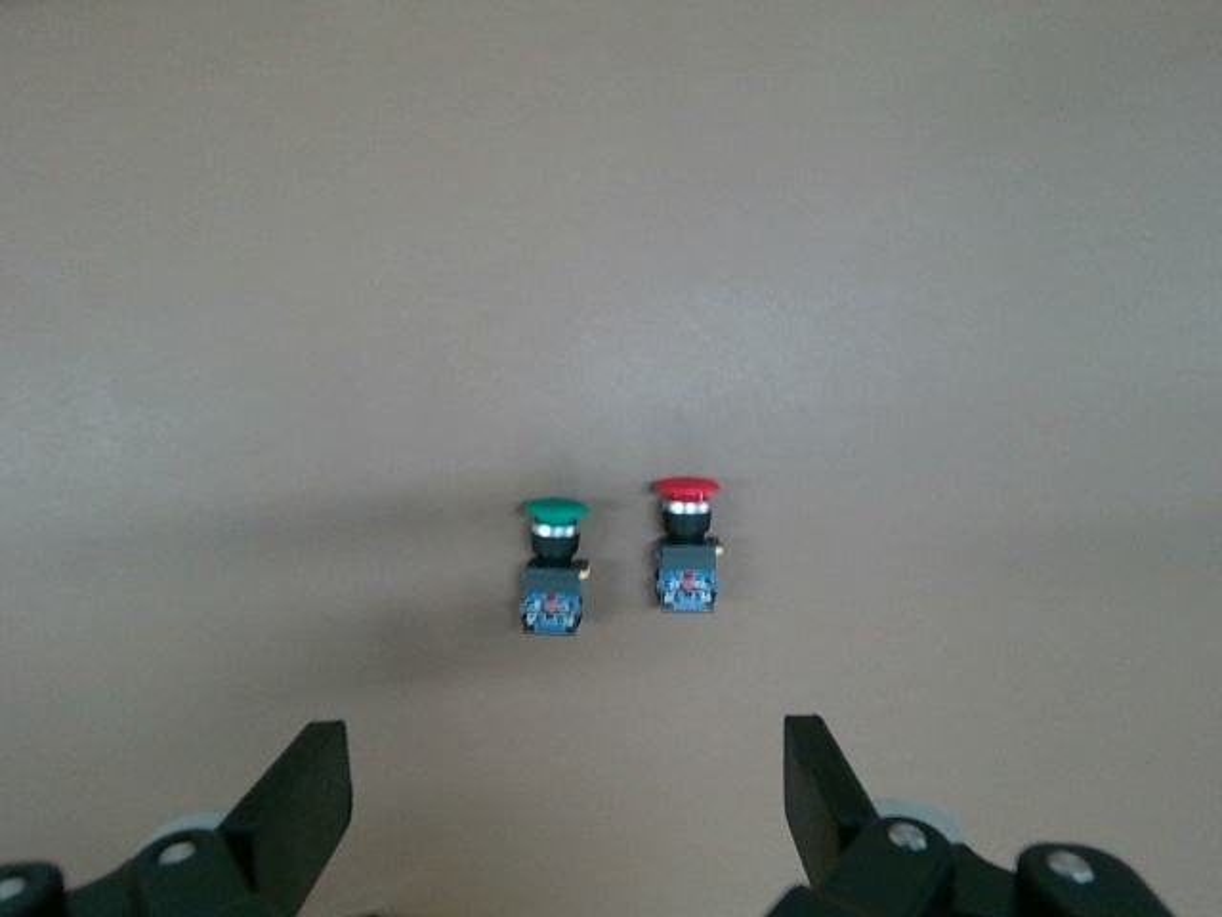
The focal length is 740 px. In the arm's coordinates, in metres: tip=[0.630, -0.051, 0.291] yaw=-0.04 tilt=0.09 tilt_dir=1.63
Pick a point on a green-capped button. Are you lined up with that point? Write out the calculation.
Green-capped button: pixel (554, 511)
Going straight down, the gripper lands at: (598, 543)
Gap right in the picture ~ -0.025 m
Gap up in the picture ~ 0.023 m
Picture right, in the arm's axes = (cos(yaw), sin(yaw)) = (cos(-0.04), sin(-0.04)) = (0.999, -0.040)
Picture up, in the arm's axes = (-sin(yaw), cos(yaw)) = (0.040, 0.999)
Move = gap right * picture right + gap up * picture up = -0.025 * (0.999, -0.040) + 0.023 * (0.040, 0.999) = (-0.024, 0.024) m
New position = tip + move = (0.630, -0.051) + (-0.024, 0.024) = (0.606, -0.027) m
Length of the move = sqrt((-0.024)**2 + 0.024**2) = 0.034 m
Lined up (within 0.02 m)? 0.034 >= 0.02, so no
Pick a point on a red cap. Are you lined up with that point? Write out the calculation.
Red cap: pixel (676, 488)
Going straight down, the gripper lands at: (598, 543)
Gap right in the picture ~ 0.048 m
Gap up in the picture ~ 0.036 m
Picture right, in the arm's axes = (cos(yaw), sin(yaw)) = (cos(-0.04), sin(-0.04)) = (0.999, -0.040)
Picture up, in the arm's axes = (-sin(yaw), cos(yaw)) = (0.040, 0.999)
Move = gap right * picture right + gap up * picture up = 0.048 * (0.999, -0.040) + 0.036 * (0.040, 0.999) = (0.049, 0.034) m
New position = tip + move = (0.630, -0.051) + (0.049, 0.034) = (0.679, -0.017) m
Length of the move = sqrt(0.049**2 + 0.034**2) = 0.060 m
Lined up (within 0.02 m)? 0.060 >= 0.02, so no
